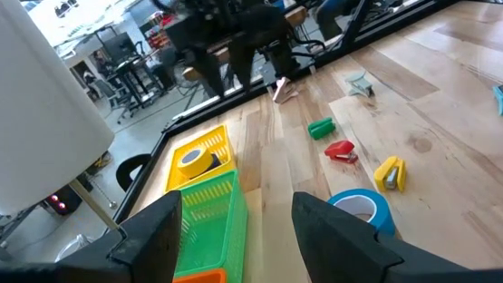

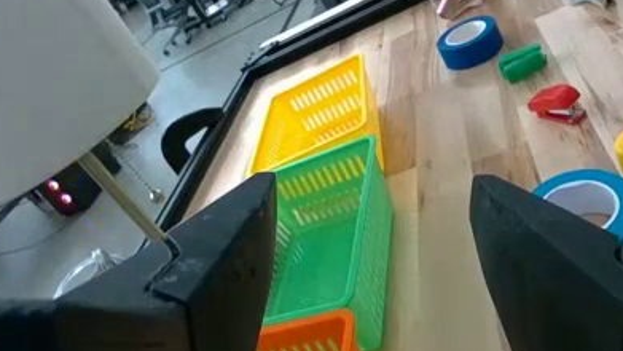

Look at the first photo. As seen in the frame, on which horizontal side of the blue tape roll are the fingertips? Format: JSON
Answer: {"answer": "left"}
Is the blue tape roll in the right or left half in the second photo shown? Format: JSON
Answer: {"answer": "right"}
